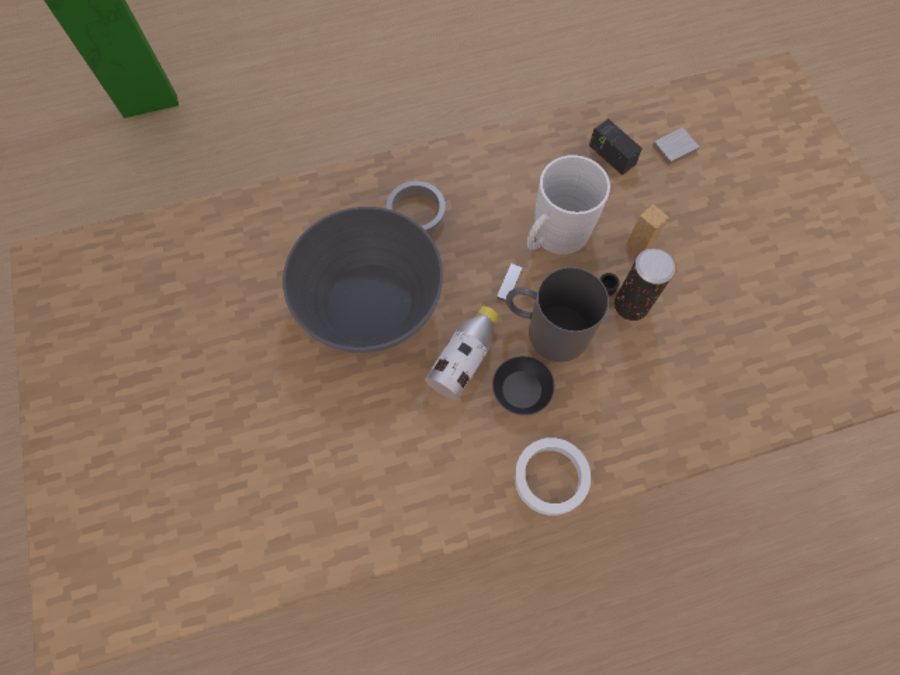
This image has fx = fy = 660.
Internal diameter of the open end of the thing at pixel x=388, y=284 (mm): 217
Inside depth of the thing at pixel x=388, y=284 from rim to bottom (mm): 87
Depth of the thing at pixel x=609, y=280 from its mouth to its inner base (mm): 16
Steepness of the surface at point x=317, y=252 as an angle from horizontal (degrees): 63
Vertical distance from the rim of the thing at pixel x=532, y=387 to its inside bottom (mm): 20
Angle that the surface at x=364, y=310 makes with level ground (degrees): 0
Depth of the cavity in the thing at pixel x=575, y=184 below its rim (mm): 120
